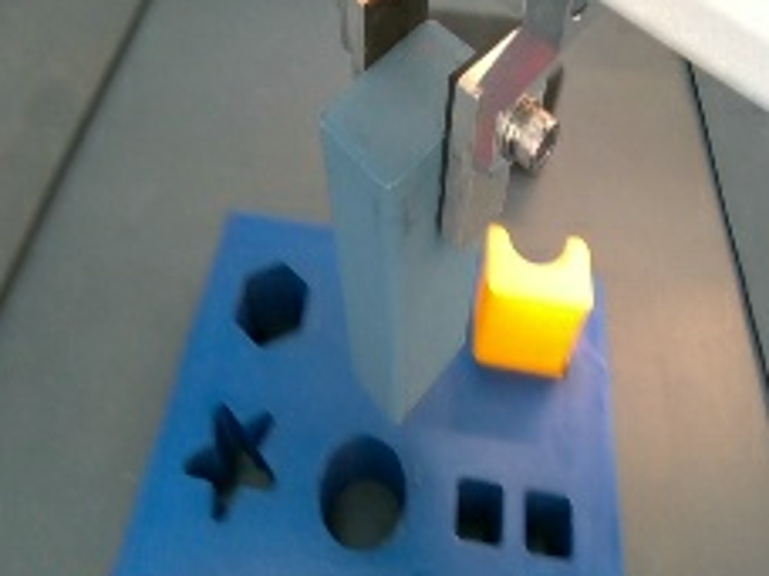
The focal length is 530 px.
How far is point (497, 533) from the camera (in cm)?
25.8
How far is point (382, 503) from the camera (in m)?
0.296
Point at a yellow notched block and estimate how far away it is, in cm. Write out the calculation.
Location: (527, 318)
Edges: (524, 373), (540, 263)
Apparent size = sqrt((540 - 524)**2 + (373 - 263)**2) = 111 px
True size ~ 5.3 cm
Depth = focal length * true size / apparent size = 530 * 5.3 / 111 = 25.3 cm
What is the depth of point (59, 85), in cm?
41.5
